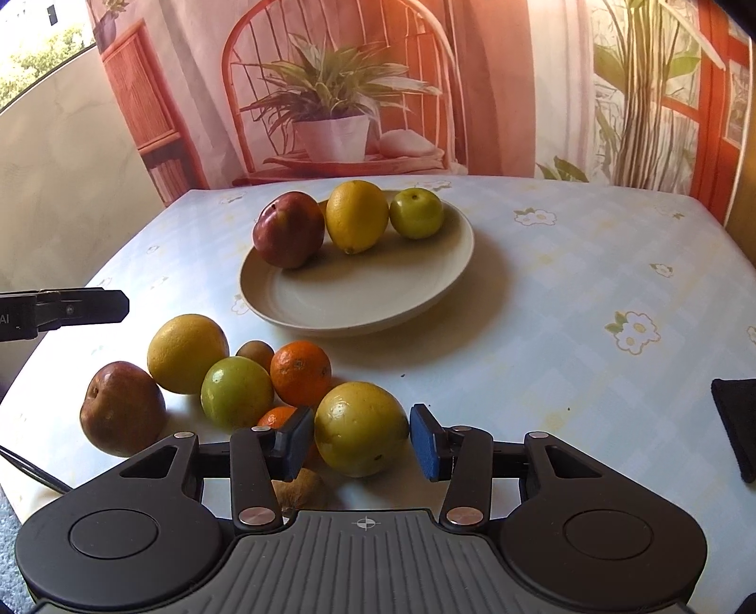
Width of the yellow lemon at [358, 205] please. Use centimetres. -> 5.4
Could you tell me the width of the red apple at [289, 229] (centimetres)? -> 6.8
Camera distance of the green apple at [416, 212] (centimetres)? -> 28.2
